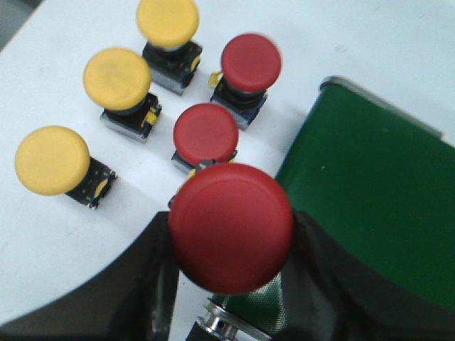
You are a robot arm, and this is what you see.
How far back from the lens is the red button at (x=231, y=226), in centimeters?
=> The red button at (x=231, y=226) sits about 10.7 centimeters away.
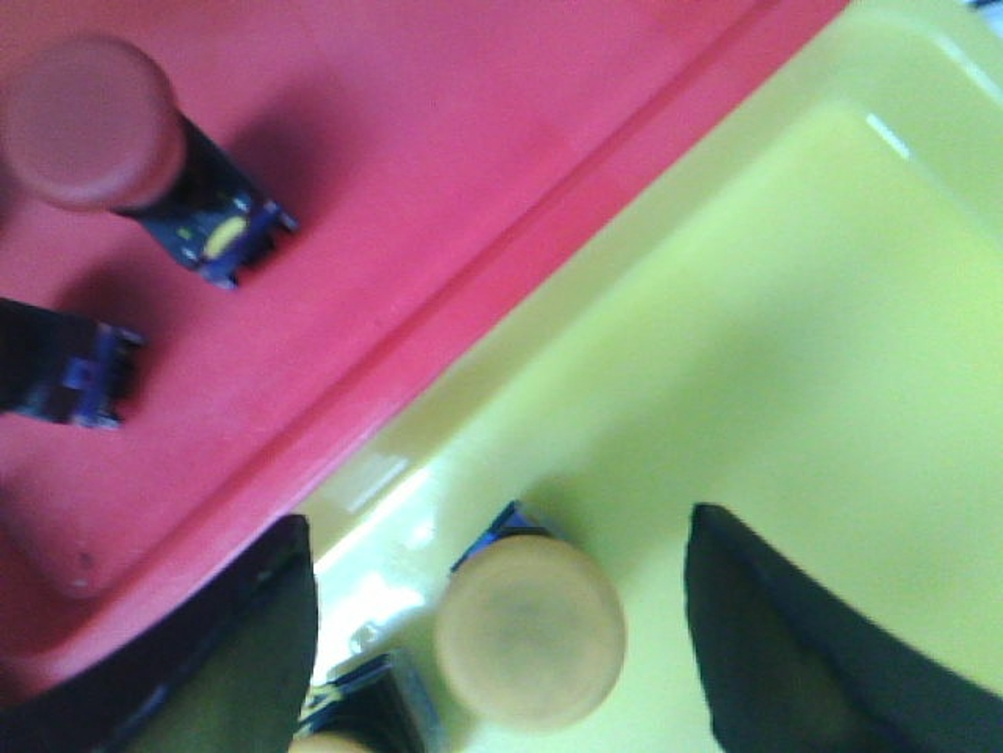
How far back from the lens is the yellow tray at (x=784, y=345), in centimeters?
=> The yellow tray at (x=784, y=345) sits about 22.9 centimeters away.
